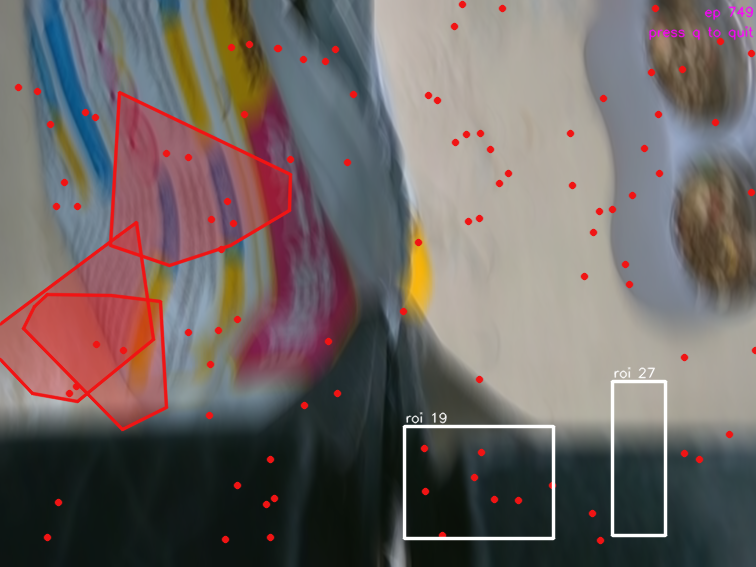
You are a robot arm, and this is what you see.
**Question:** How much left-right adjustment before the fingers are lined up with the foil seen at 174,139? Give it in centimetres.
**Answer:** left: 7.2

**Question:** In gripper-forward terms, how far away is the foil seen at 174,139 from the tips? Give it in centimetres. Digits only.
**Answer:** 7.8

